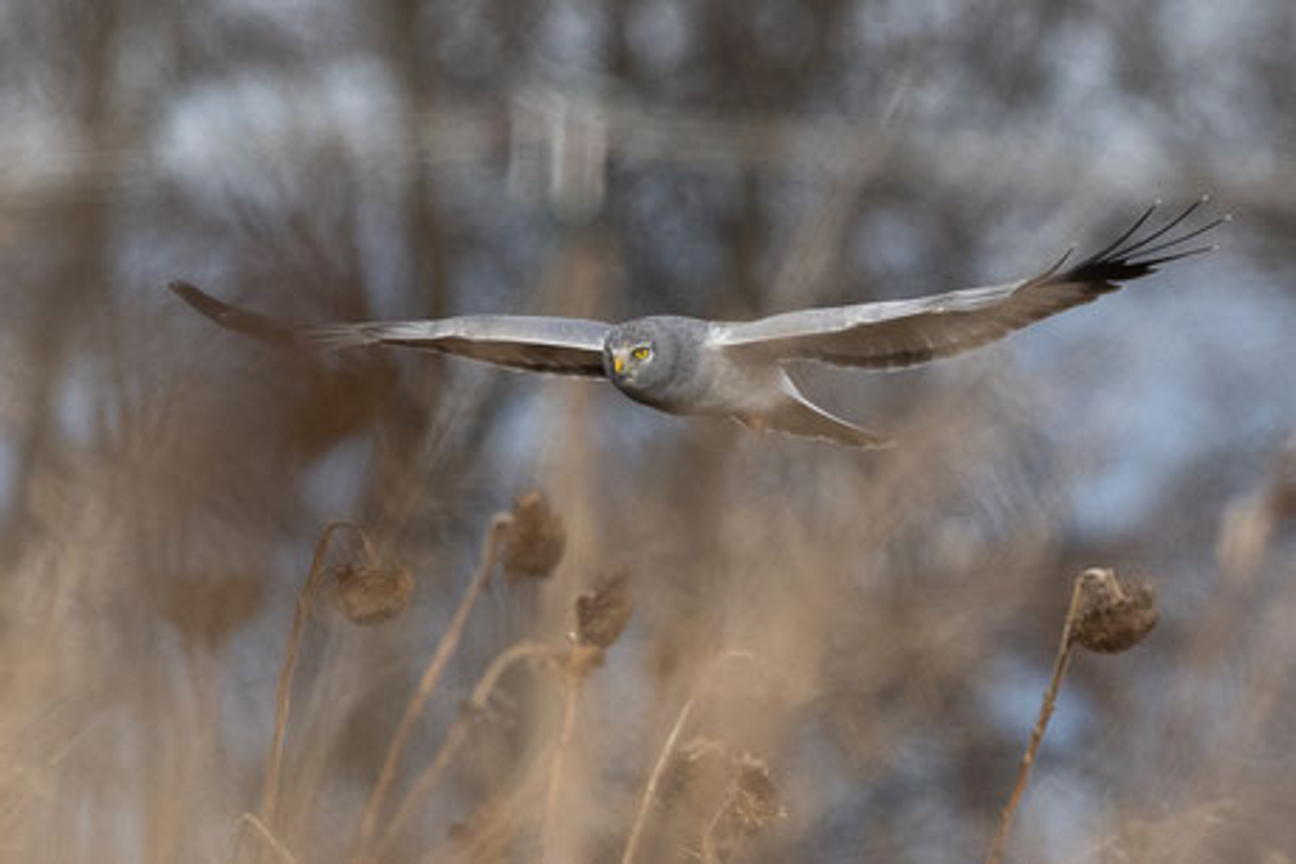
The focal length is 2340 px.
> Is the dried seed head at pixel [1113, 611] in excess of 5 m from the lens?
No.
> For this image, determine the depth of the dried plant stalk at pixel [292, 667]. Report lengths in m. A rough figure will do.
About 2.24 m from the camera.
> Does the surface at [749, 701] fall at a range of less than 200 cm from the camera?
No.
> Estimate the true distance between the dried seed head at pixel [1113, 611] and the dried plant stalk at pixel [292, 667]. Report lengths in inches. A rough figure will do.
It's about 31 in.
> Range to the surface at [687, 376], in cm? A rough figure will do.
About 291 cm.
